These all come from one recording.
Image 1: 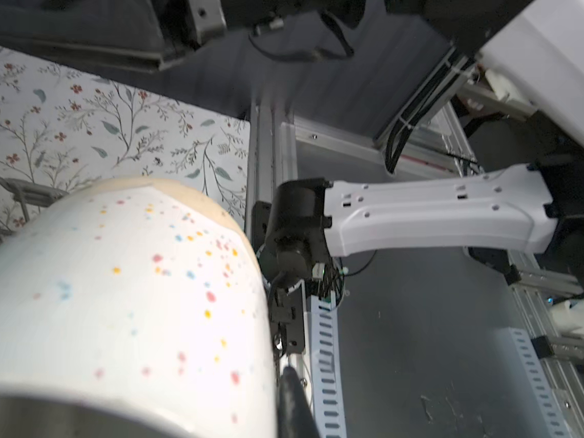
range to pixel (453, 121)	926 mm
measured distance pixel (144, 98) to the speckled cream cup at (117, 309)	557 mm
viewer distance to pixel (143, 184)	104 mm
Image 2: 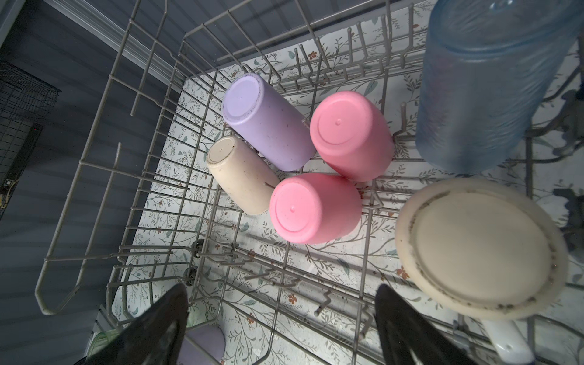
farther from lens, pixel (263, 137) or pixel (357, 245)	Pixel (357, 245)
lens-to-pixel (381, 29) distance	356 mm
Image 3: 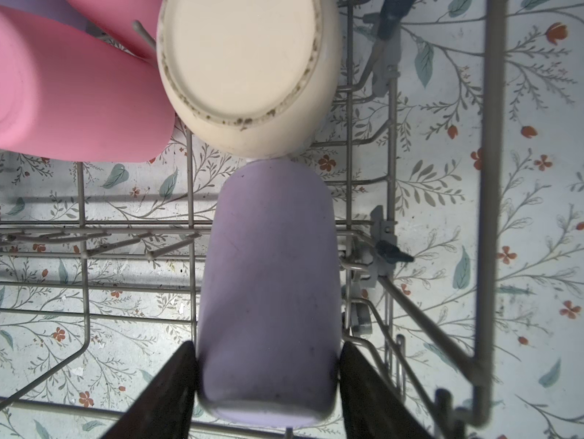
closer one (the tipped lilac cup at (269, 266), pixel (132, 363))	The tipped lilac cup at (269, 266)
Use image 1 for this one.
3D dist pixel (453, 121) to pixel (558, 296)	439 mm
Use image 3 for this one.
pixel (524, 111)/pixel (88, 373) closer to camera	Pixel (524, 111)
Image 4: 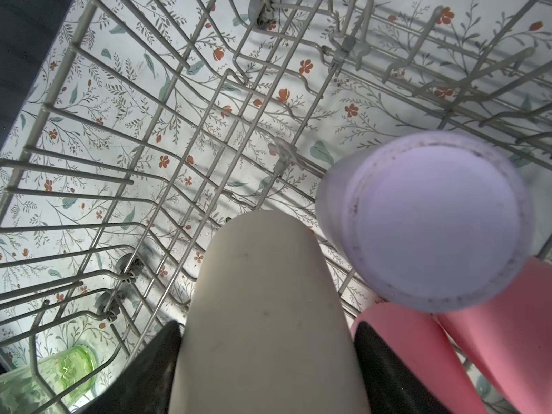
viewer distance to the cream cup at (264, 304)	79 mm
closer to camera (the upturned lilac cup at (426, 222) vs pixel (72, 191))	The upturned lilac cup at (426, 222)
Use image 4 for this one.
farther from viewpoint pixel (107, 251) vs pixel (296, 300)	Pixel (107, 251)
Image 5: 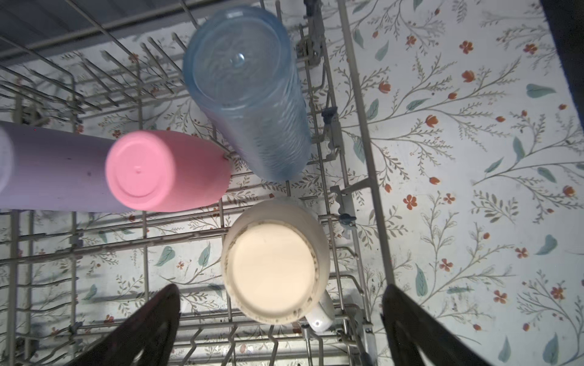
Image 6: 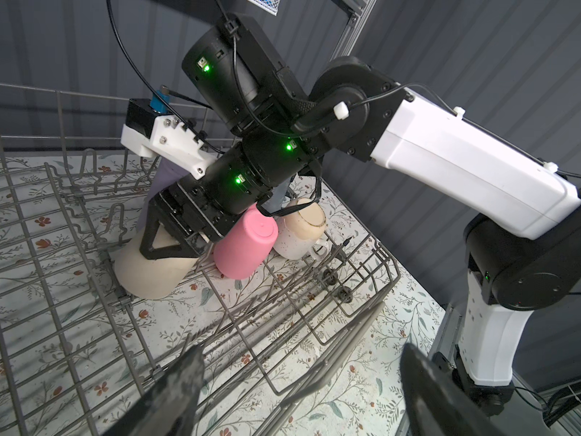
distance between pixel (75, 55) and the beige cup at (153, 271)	388 mm
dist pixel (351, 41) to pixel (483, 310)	764 mm
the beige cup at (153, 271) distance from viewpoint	297 mm
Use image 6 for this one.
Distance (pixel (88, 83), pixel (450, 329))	955 mm
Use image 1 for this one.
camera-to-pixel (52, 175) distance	409 mm
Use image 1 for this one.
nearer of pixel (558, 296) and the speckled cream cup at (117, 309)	The speckled cream cup at (117, 309)
